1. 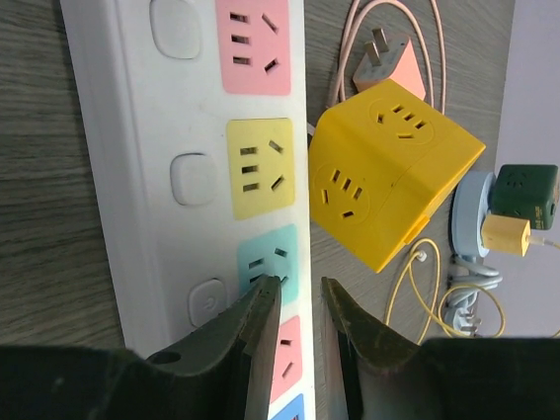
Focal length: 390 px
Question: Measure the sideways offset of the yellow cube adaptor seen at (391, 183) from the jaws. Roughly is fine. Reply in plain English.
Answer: Probably 4 cm right.

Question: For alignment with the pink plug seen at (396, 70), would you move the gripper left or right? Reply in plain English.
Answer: right

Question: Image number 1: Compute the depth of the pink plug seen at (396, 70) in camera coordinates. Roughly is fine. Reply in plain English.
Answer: It's 22 cm away.

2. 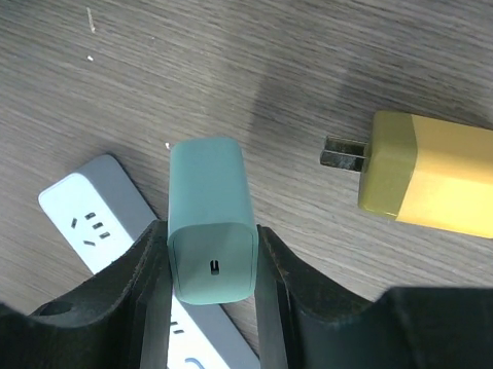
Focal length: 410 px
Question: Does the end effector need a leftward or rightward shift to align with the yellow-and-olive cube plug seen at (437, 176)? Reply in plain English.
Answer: Confirmed: right.

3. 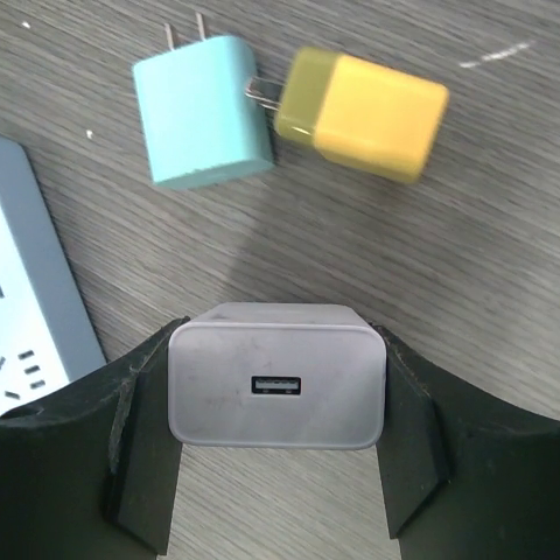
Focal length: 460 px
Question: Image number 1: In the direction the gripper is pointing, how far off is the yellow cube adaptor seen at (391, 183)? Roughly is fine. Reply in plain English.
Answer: 3 cm ahead.

